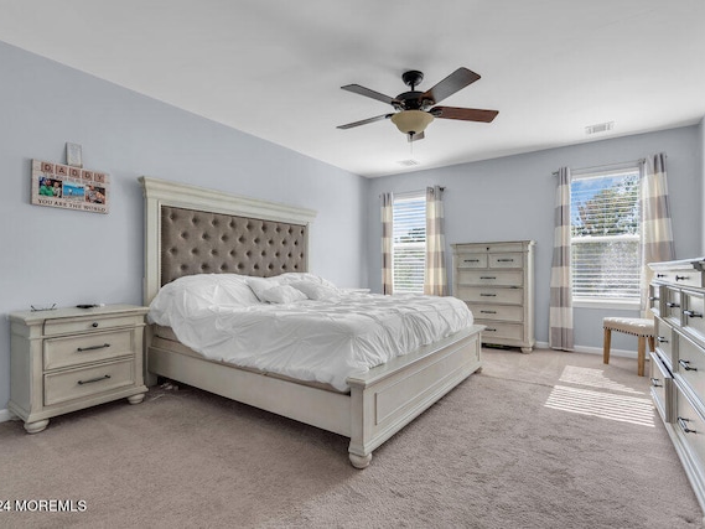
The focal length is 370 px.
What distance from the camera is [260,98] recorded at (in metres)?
3.31

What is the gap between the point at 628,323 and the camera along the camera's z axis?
11.5 ft

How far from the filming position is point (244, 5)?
7.03 feet

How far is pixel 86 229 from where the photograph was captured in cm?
291

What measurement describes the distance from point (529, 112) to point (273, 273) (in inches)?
126

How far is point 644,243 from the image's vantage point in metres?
4.01

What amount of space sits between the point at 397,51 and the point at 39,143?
2.63m

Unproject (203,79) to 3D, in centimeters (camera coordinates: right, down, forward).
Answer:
(-120, -150, 300)

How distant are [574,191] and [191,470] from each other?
493 centimetres

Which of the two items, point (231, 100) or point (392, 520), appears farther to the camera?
point (231, 100)

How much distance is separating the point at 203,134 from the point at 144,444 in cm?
283

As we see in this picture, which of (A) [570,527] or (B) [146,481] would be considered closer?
(A) [570,527]

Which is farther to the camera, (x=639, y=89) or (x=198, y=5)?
(x=639, y=89)

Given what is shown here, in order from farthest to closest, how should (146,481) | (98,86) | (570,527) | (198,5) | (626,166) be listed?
1. (626,166)
2. (98,86)
3. (198,5)
4. (146,481)
5. (570,527)

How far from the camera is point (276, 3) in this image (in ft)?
6.92

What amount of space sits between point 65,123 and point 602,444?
14.0 ft

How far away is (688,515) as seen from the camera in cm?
150

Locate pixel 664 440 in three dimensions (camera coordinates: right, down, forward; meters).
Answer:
(1.87, 1.05, 2.15)

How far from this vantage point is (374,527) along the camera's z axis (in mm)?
1472

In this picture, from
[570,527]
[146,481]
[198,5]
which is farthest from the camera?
[198,5]

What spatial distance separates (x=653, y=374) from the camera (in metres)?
2.72

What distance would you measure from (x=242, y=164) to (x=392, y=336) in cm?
283

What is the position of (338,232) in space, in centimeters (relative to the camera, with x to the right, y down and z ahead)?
(-20, -49, 556)
